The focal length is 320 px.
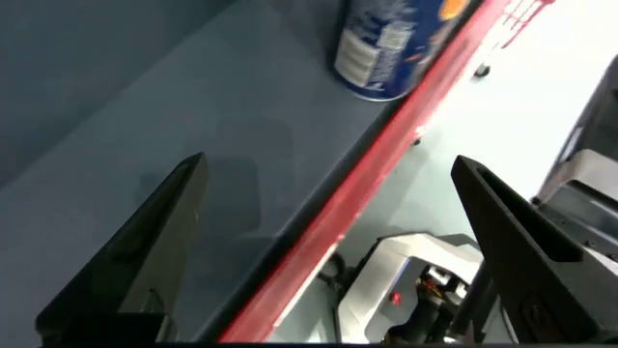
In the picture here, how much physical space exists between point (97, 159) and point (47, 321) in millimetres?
155

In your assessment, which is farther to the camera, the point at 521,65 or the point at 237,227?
the point at 521,65

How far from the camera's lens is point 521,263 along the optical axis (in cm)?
8.8

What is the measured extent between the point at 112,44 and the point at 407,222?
1118 mm

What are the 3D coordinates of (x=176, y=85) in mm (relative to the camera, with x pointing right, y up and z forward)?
(-89, 65, 211)

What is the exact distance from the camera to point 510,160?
1.303 metres

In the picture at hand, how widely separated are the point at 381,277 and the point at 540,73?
1283 millimetres

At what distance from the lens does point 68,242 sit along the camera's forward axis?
17.3cm

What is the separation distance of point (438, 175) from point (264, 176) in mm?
1190

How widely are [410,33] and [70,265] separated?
0.221m

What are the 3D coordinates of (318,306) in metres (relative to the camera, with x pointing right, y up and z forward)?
(0.034, -0.404, 1.021)

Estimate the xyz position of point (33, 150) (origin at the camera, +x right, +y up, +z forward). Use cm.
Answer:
(-16.6, 1.9, 19.0)

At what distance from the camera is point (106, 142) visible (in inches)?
7.67

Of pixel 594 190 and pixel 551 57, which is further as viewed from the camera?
pixel 551 57

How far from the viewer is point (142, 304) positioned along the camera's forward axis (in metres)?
0.074

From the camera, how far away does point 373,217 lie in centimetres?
116.2

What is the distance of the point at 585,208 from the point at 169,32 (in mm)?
476

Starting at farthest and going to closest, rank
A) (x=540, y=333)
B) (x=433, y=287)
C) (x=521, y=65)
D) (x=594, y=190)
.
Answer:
(x=521, y=65) → (x=433, y=287) → (x=594, y=190) → (x=540, y=333)

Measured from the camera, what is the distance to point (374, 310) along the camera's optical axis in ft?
2.853

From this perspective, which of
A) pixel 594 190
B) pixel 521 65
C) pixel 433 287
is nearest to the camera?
pixel 594 190

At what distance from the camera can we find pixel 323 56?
22.6 cm

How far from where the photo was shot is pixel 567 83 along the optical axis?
1.441 meters

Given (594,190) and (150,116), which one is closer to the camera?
(150,116)
